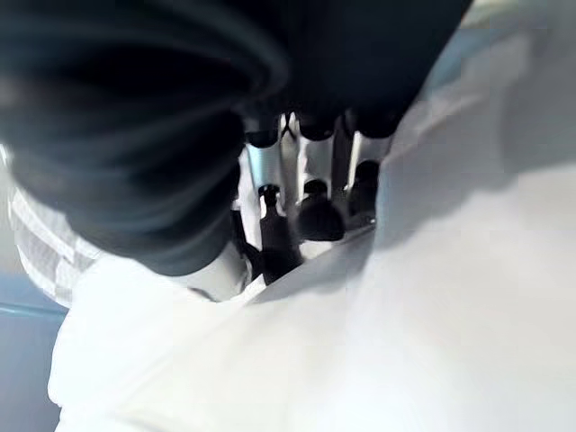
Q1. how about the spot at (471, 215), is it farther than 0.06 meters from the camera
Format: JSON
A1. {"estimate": true}

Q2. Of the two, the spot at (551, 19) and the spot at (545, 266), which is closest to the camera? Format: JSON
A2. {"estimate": "spot at (545, 266)"}

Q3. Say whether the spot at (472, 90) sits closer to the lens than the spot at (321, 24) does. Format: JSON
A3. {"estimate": false}

